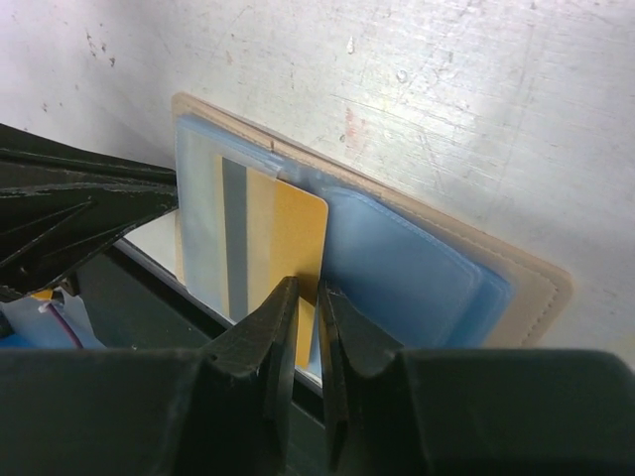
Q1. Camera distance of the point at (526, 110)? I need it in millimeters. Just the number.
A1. 90

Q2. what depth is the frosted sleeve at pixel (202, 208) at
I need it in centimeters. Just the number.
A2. 17.6

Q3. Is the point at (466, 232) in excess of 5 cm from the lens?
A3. Yes.

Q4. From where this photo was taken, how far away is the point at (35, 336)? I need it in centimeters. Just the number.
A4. 59.4

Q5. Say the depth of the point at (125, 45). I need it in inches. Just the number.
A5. 6.7

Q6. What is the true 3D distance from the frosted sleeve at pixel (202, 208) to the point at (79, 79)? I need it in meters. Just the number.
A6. 0.107

